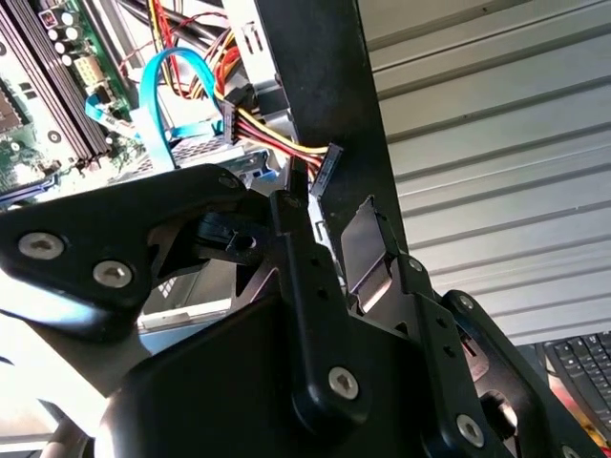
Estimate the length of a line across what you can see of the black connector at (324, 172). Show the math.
Physical size: about 2.3 cm
Endpoints: (314, 196), (337, 145)
Size in the image = sqrt((337 - 314)^2 + (196 - 145)^2) = 56 px
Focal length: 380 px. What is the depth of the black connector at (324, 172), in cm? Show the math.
Distance from the camera = focal length * physical size / size in the image = 380 * 2.3 / 56 = 15.6 cm
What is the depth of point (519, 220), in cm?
37.0
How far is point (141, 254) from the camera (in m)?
0.075
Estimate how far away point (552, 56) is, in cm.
29.4
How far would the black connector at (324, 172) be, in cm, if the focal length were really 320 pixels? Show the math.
Distance from the camera = focal length * physical size / size in the image = 320 * 2.3 / 56 = 13.1 cm
